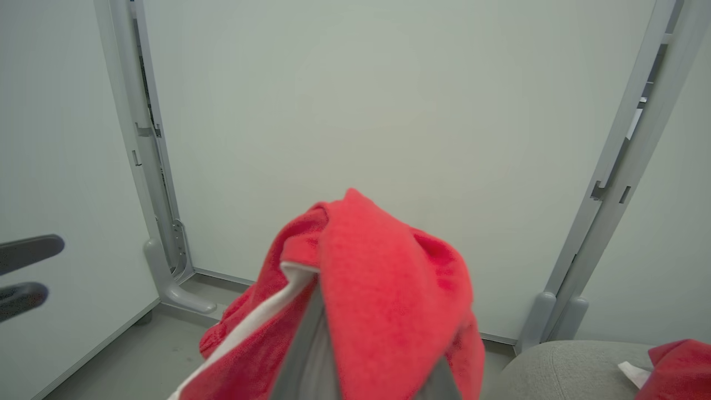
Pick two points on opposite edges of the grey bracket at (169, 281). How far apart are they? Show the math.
True size ≈ 19.9 cm
Edges: (143, 251), (196, 311)
Apparent size = sqrt((196 - 143)^2 + (311 - 251)^2) = 80 px
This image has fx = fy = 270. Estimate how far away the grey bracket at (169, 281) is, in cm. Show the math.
Distance = focal length * true size / apparent size = 270 * 19.9 / 80 = 67.2 cm
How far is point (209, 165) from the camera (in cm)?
68.9
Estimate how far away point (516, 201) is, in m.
0.552
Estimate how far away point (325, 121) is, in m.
0.580
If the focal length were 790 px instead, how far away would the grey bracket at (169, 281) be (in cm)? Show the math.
Distance = focal length * true size / apparent size = 790 * 19.9 / 80 = 196.5 cm
